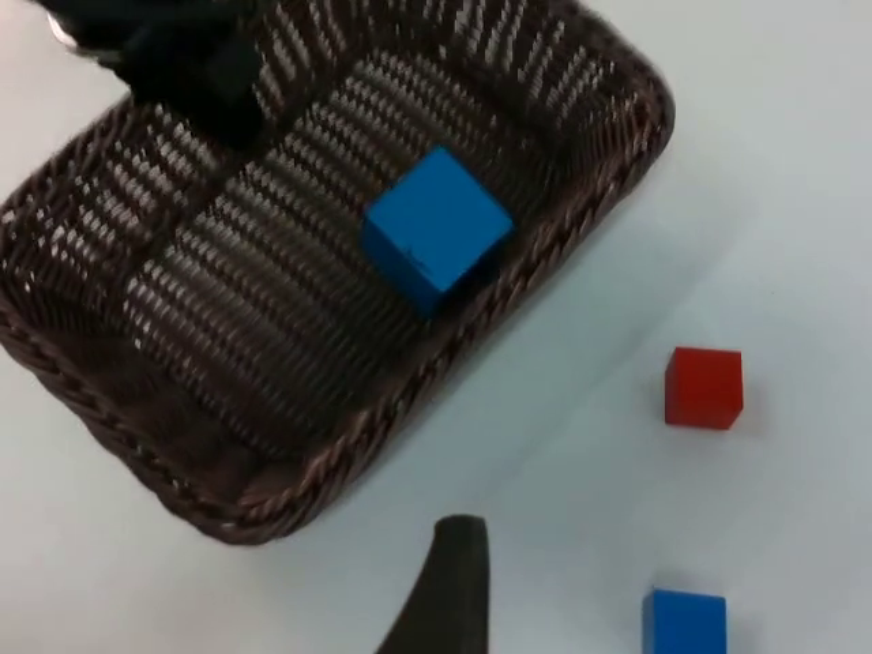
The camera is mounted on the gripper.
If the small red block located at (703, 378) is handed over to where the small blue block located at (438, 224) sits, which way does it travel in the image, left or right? left
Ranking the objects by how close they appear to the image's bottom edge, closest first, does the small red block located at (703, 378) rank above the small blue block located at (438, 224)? yes
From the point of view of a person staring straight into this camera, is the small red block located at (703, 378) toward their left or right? left
